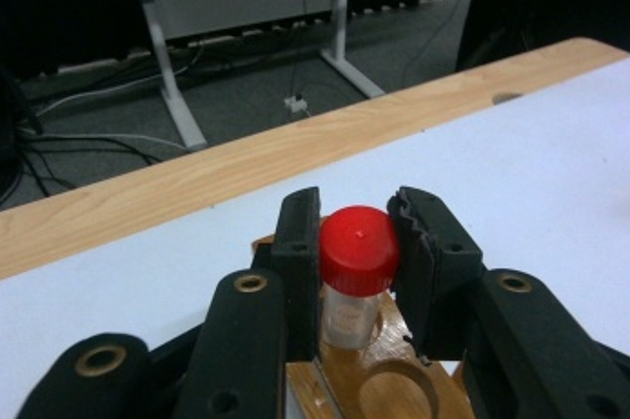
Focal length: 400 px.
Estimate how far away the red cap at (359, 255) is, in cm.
9.9
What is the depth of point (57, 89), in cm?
163.0
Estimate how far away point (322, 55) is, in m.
1.845
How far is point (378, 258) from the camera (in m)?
0.088
